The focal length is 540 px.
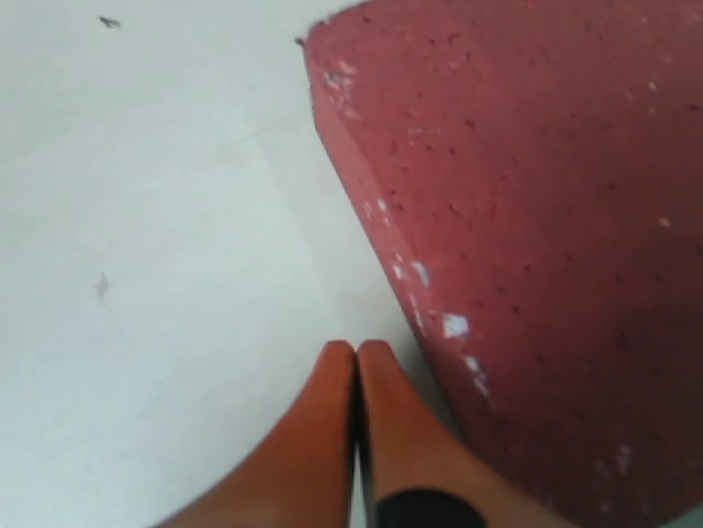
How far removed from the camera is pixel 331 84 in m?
0.114

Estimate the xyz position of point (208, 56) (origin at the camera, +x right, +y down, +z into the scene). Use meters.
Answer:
(-0.047, -0.060, 0.180)

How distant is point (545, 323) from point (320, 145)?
0.095 metres

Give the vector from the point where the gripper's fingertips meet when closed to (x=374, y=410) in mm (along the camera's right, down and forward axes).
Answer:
(2, -5, -33)

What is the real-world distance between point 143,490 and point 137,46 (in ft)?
0.445

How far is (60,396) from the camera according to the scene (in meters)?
0.150

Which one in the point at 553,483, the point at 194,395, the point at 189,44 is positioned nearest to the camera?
the point at 553,483

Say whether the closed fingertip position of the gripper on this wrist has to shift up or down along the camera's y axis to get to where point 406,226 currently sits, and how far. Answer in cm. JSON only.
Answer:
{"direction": "up", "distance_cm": 3.4}

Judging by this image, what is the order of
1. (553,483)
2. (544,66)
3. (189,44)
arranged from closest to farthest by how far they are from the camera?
(553,483) < (544,66) < (189,44)

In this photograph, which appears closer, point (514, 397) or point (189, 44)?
point (514, 397)

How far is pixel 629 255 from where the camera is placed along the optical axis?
103 millimetres

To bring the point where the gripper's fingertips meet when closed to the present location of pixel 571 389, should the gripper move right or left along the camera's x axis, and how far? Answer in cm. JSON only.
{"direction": "right", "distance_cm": 3.7}

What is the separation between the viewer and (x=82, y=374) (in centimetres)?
15.1

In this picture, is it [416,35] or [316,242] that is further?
[316,242]

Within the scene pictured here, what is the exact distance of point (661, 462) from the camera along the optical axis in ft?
0.309

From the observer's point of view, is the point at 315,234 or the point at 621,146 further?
the point at 315,234

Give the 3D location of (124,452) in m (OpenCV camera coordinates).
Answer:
(-0.060, 0.057, 0.146)

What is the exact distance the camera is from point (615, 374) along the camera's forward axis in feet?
0.319

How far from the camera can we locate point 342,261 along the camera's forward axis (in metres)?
0.160

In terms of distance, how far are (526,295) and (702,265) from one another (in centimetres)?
3.4

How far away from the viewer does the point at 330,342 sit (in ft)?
0.374

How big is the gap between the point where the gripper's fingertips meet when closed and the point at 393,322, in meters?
0.038

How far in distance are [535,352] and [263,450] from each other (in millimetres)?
51

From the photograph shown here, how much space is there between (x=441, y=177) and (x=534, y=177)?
0.018 metres

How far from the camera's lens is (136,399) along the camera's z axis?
15.0cm

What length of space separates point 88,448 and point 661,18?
0.176 m

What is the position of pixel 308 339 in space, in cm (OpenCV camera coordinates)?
(-1.2, 2.8, 15.4)
